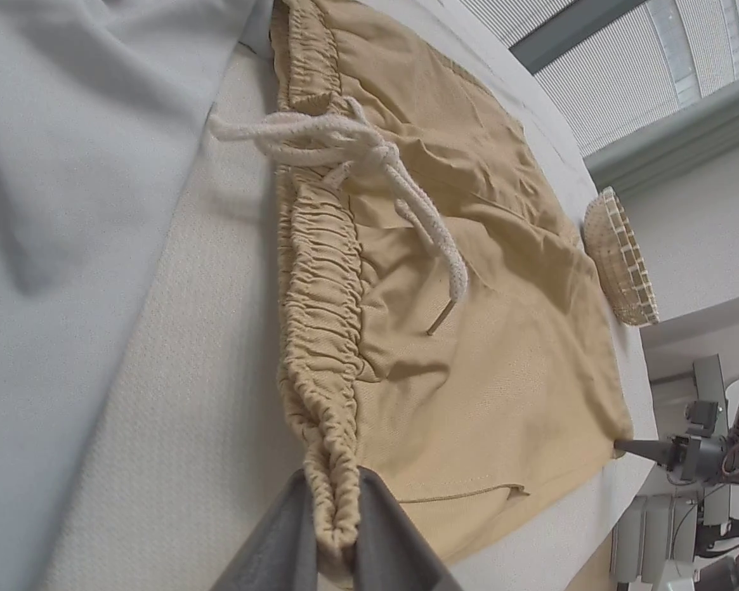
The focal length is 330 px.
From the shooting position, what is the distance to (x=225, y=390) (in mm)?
104

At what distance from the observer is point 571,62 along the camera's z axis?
1.107m

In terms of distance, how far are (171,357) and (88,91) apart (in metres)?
0.102

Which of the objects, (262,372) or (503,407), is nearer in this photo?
(262,372)

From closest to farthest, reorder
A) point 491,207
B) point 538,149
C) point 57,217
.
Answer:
point 57,217, point 491,207, point 538,149

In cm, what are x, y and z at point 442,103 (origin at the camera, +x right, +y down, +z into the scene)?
(6.3, -15.7, 24.7)

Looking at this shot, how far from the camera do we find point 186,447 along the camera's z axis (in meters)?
0.089

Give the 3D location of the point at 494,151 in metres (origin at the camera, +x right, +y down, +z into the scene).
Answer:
(0.120, -0.134, 0.288)

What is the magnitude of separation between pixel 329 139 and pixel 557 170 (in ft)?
2.138

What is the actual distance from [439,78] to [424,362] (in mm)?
247

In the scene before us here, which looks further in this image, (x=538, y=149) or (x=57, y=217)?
(x=538, y=149)

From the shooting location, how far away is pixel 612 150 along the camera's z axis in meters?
1.454

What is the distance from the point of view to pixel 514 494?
0.190m

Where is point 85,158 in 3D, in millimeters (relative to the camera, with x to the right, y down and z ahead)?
(-91, -46, 78)

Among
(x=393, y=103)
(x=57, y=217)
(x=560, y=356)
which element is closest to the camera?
(x=57, y=217)

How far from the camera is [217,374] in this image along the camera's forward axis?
0.342ft

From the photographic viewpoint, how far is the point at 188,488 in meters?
0.085

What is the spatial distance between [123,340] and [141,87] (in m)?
0.098

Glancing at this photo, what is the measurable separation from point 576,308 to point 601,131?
5.566ft

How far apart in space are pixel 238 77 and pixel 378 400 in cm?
17.7

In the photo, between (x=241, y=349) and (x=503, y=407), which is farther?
(x=503, y=407)

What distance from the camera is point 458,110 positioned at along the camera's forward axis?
26.9cm

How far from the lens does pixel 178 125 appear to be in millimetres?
112
